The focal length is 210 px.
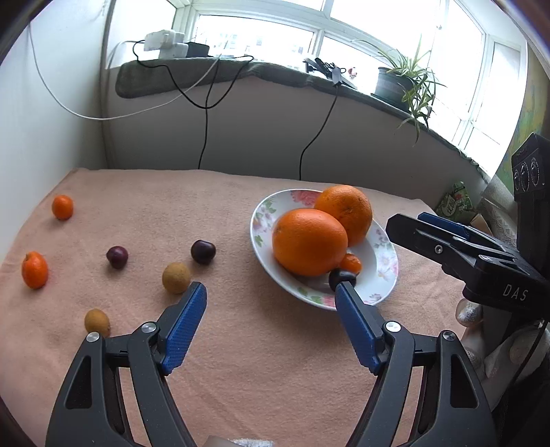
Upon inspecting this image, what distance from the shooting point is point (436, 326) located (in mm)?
184

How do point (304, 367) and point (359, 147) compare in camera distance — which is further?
point (359, 147)

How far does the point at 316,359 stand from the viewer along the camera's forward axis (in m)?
0.151

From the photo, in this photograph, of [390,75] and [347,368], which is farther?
[390,75]

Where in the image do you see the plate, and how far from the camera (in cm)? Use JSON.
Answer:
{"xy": [261, 213], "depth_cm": 23.5}

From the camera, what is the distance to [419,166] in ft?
1.812

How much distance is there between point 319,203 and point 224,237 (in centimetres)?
11.5

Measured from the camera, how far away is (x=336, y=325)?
17.7 centimetres

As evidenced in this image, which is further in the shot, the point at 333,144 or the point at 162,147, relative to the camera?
the point at 333,144

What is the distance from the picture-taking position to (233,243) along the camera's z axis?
23.1 cm

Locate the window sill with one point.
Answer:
(246, 72)

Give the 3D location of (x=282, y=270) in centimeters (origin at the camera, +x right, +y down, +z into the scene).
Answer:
(1.1, 3.8, 19.2)

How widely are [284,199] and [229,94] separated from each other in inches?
10.62

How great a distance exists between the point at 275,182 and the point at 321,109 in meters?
0.221

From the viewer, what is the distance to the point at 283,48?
2.808 ft

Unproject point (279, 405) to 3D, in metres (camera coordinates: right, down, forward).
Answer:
(0.006, 0.132, 0.117)

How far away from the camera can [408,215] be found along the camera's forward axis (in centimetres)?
37.6

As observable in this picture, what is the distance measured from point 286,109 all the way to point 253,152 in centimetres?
12.2

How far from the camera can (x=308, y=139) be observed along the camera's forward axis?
452 mm
